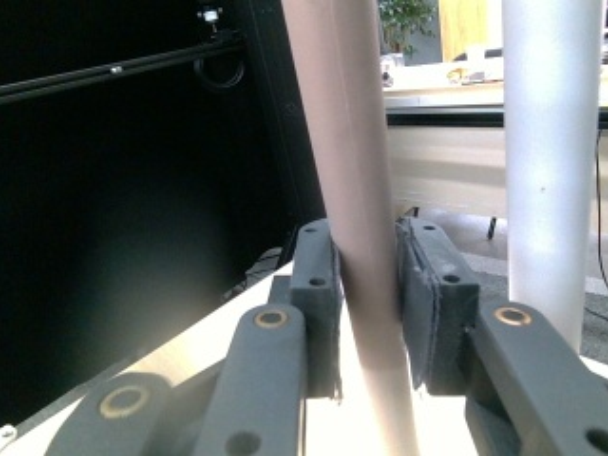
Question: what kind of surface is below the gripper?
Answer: a pale, bright tabletop

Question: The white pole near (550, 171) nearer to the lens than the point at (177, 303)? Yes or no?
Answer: yes

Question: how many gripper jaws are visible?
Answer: There are two jaws.

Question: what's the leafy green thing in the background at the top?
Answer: a plant

